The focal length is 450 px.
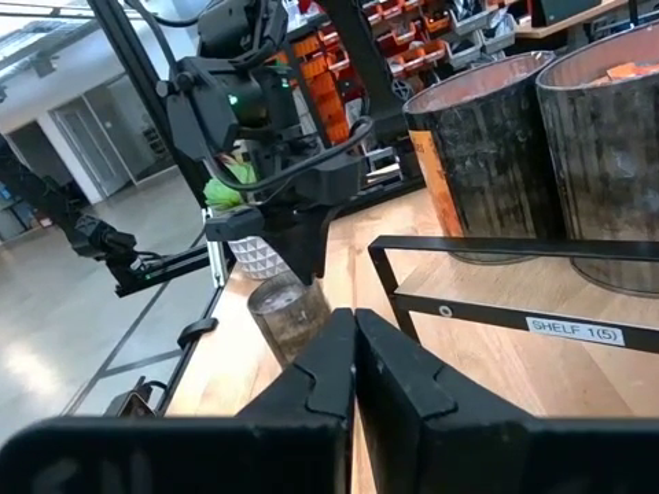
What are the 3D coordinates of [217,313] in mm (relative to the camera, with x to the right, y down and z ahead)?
(-171, 101, 669)

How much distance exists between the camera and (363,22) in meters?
0.618

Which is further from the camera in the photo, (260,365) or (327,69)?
(327,69)

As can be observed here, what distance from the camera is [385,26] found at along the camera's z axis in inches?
86.24

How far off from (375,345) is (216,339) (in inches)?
21.70

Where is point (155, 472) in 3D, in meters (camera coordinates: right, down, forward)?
(-0.014, 0.019, 0.036)

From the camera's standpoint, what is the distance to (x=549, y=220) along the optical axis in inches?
8.65

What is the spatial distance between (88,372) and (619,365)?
3.028 meters

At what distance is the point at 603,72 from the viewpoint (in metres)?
0.201

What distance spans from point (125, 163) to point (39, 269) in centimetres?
165.4

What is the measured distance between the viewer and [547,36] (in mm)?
2087

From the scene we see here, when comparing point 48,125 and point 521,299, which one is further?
point 48,125

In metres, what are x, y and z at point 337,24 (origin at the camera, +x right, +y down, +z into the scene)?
(0.010, -0.310, 0.619)

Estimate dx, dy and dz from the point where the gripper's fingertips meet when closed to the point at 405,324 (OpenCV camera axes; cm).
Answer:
(4.0, 2.8, 16.1)

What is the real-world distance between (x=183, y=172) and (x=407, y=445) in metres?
0.775

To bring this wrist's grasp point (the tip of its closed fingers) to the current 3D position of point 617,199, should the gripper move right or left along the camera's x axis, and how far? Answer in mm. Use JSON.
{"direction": "right", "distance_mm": 99}

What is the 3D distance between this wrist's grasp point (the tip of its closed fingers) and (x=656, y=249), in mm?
114

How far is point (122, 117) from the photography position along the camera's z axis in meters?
5.440

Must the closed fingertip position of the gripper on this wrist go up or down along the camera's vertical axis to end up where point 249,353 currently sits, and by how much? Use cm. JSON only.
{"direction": "down", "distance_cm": 11.1}

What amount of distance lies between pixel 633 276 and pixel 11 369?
4.049m

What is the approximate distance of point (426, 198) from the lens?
740 millimetres

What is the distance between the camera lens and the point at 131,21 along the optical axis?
70.0 centimetres

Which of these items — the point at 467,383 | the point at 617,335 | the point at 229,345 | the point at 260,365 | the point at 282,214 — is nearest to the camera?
the point at 467,383

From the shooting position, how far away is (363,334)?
9.0 cm

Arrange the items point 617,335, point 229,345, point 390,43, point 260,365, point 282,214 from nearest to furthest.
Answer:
point 617,335
point 282,214
point 260,365
point 229,345
point 390,43

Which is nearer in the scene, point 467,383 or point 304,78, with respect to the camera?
point 467,383

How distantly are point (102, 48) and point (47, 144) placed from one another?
1.336 meters
